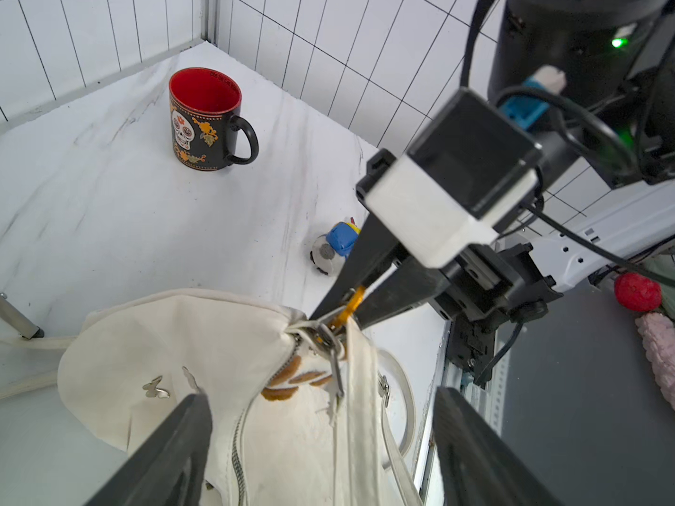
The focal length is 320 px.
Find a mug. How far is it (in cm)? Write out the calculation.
Pixel: (206, 96)
Edge pixels: (171, 125), (239, 111)
Span in the image = sqrt((239 - 171)**2 + (125 - 111)**2) = 69 px
True span ~ 10.0 cm
Depth = focal length * true span / span in the image = 320 * 10.0 / 69 = 46.4 cm
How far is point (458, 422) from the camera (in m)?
0.078
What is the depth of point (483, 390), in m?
0.458
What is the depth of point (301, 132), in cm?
65.4
